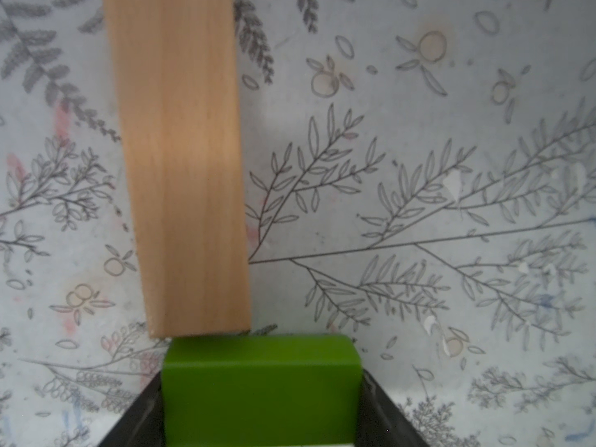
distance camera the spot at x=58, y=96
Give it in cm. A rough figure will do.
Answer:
In this image, the depth of the spot at x=58, y=96 is roughly 7 cm.
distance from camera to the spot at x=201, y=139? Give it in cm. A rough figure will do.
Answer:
The spot at x=201, y=139 is at a depth of 7 cm.
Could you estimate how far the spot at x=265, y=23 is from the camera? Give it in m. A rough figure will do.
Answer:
Along the camera's viewing axis, the spot at x=265, y=23 is 0.08 m out.
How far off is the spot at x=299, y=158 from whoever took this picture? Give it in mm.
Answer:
The range from the camera to the spot at x=299, y=158 is 87 mm.
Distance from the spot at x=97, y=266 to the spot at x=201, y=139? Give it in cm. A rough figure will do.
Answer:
The actual distance between the spot at x=201, y=139 and the spot at x=97, y=266 is close to 5 cm.
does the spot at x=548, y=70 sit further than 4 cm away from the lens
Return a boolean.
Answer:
true
